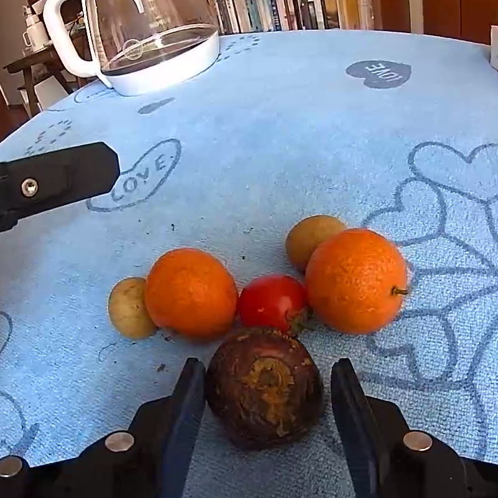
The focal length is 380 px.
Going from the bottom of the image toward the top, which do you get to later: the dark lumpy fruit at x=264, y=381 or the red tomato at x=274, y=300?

the red tomato

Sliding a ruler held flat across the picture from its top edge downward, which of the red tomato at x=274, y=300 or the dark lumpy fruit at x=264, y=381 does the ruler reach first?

the red tomato

